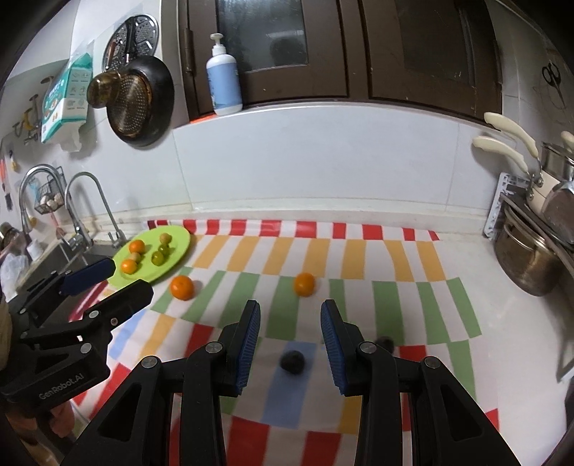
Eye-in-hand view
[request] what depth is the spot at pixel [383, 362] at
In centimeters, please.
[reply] About 6.7 cm.
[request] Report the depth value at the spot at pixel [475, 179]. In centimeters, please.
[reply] Somewhere near 33.2 cm.
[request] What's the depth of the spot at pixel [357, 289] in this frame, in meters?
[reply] 0.314 m, roughly.
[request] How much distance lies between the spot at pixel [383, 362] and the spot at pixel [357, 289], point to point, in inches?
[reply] I'd say 10.1 in.
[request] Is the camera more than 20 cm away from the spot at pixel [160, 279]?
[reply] Yes
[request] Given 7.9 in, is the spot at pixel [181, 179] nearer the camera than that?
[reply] No
